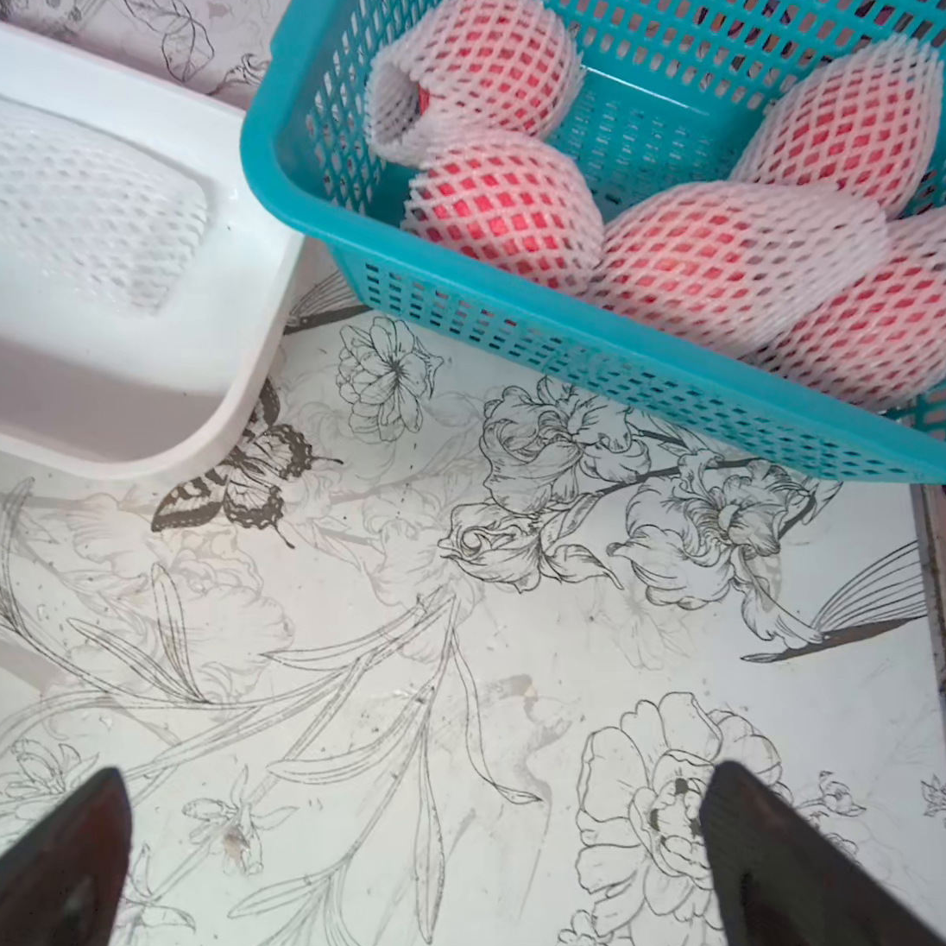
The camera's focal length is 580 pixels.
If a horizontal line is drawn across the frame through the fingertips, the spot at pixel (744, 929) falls below it.
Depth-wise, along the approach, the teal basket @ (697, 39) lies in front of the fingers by 33.4 cm.
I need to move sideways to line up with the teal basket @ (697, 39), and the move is 15.6 cm right.
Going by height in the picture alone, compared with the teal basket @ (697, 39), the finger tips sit lower.
